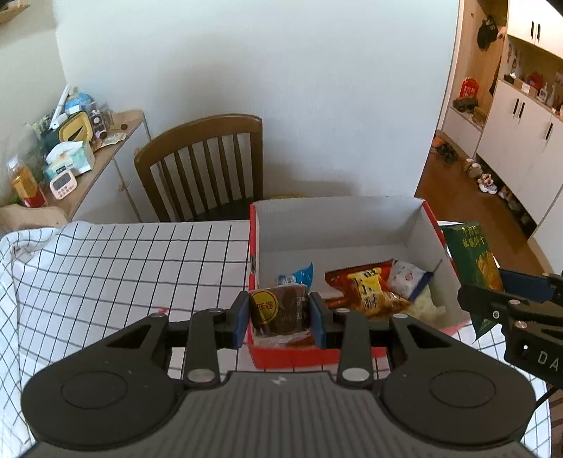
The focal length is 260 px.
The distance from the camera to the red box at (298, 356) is 261 mm.
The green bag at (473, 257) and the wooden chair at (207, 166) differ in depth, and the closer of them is the green bag.
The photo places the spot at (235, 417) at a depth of 45 mm.
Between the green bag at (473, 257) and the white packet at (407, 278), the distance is 227 mm.
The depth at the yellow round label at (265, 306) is 135 mm.
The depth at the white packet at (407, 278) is 360 mm.
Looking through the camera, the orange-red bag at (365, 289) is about 330 mm away.
